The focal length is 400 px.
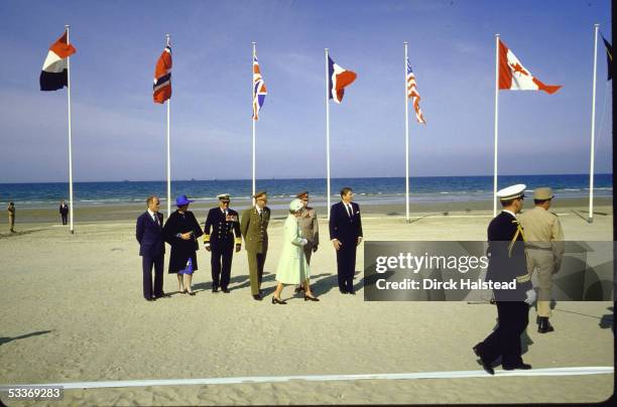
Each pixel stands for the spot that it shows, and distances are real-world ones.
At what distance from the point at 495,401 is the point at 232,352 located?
9.90ft

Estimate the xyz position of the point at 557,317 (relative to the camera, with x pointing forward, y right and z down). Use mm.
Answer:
(6270, 3857, 1776)

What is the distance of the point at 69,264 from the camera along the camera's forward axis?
1140 cm

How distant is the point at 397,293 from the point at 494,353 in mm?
3536

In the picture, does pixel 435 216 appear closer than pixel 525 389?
No

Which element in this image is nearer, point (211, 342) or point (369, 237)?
point (211, 342)

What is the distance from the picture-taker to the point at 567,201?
36156mm

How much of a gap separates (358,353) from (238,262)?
708cm

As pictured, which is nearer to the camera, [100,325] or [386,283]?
[100,325]

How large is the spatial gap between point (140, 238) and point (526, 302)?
6371mm

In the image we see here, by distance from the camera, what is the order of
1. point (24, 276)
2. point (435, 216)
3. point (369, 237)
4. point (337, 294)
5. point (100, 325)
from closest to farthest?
point (100, 325)
point (337, 294)
point (24, 276)
point (369, 237)
point (435, 216)

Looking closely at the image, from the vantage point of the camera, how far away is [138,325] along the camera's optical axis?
242 inches

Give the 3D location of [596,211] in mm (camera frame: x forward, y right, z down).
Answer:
(25484, 18158, 477)

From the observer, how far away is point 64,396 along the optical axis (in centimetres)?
395

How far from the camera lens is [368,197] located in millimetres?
52312

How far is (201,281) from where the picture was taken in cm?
930

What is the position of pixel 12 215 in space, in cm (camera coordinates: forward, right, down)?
(1931, -1415, 55)

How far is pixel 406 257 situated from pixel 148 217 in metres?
6.36

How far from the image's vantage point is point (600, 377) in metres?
4.18

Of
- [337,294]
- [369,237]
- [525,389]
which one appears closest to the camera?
[525,389]

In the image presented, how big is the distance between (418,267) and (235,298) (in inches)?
185

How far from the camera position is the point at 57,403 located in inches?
151

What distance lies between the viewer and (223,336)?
5656 millimetres
